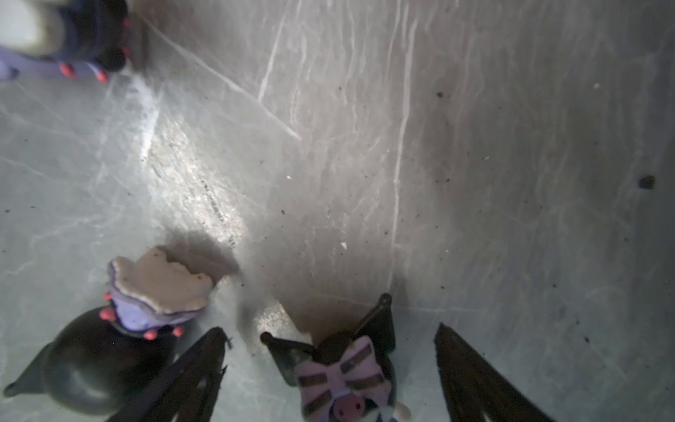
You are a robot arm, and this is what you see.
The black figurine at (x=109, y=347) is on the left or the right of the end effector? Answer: left
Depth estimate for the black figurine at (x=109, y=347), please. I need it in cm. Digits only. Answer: 7.8
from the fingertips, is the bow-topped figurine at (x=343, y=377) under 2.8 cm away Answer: yes
